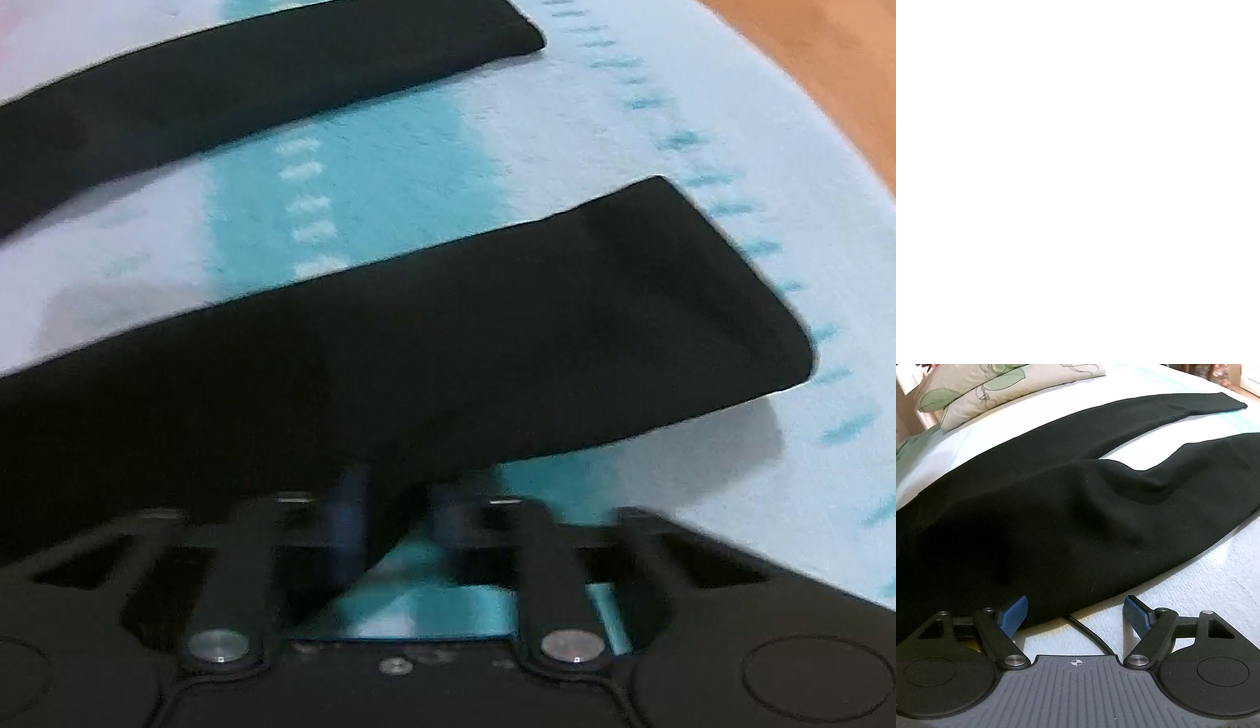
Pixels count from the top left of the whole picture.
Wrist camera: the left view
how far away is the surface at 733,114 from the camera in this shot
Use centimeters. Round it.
The surface at 733,114 lies at roughly 24 cm from the camera.

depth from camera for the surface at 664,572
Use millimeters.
The range from the camera to the surface at 664,572 is 72 mm.

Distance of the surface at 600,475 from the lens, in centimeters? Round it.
The distance from the camera to the surface at 600,475 is 16 cm.

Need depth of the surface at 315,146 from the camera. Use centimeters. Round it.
Along the camera's viewing axis, the surface at 315,146 is 24 cm out.

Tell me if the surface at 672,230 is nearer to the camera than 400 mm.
yes

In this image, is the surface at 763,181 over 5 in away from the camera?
yes

